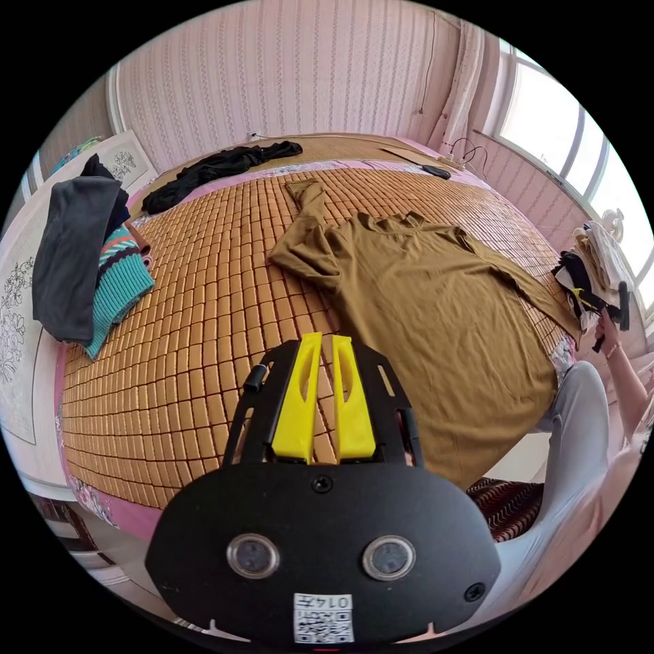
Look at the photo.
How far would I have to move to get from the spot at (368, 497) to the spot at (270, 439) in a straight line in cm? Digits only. 3.9
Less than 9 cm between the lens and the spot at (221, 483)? Yes
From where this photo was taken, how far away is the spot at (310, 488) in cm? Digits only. 4.4
